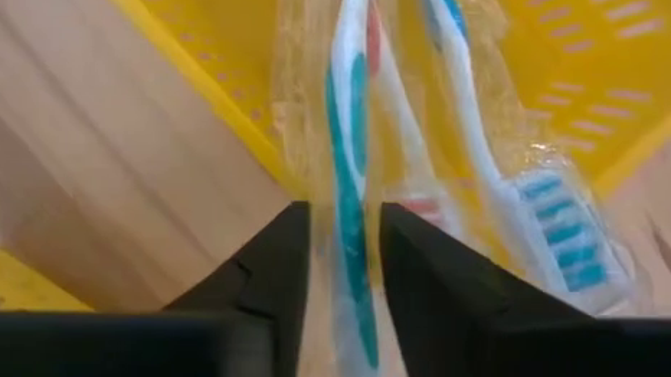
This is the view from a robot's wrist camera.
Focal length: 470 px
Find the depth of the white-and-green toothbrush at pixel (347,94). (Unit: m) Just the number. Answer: 0.107
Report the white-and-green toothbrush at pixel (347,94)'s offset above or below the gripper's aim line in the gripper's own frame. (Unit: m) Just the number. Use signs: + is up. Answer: 0.028
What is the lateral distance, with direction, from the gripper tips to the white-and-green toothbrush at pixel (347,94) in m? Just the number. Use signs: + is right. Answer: -0.002
